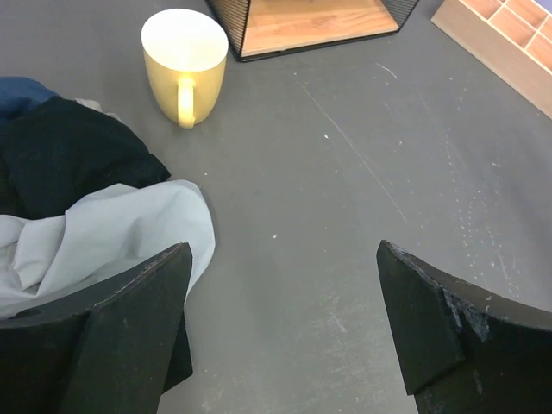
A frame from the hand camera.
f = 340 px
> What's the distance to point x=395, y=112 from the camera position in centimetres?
about 49.8 centimeters
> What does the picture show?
A black gripper is open above a scuffed grey surface with a yellow mug, some fabric and organizers around it.
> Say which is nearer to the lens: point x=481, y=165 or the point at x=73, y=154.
the point at x=73, y=154
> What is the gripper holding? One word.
Nothing
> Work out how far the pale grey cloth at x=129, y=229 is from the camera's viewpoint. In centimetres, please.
about 27.7 centimeters
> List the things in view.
A yellow mug, dark and pale fabric, a black mesh organizer with a wooden base, a wooden compartment tray and two black gripper fingers.
